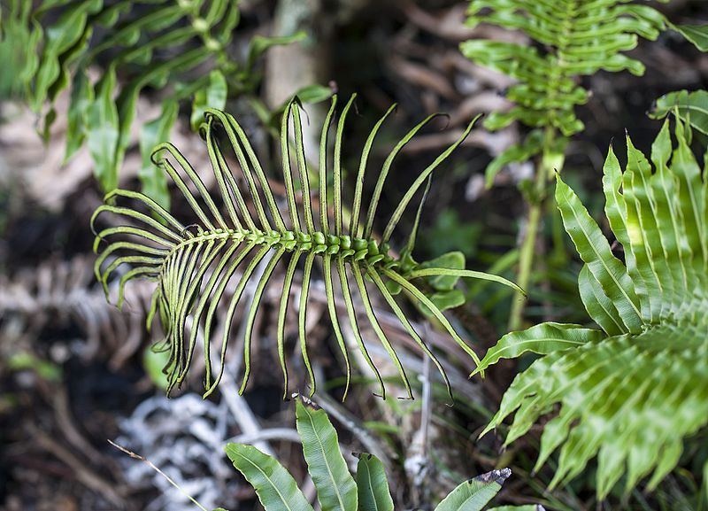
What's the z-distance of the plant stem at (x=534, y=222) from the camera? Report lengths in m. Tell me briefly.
The plant stem at (x=534, y=222) sits 0.849 meters from the camera.
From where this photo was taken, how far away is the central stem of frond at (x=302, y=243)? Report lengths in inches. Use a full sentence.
The z-distance from the camera to the central stem of frond at (x=302, y=243) is 26.2 inches.
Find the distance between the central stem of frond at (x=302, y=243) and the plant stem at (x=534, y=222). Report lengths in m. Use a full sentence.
The estimated distance from the plant stem at (x=534, y=222) to the central stem of frond at (x=302, y=243) is 0.270 meters.
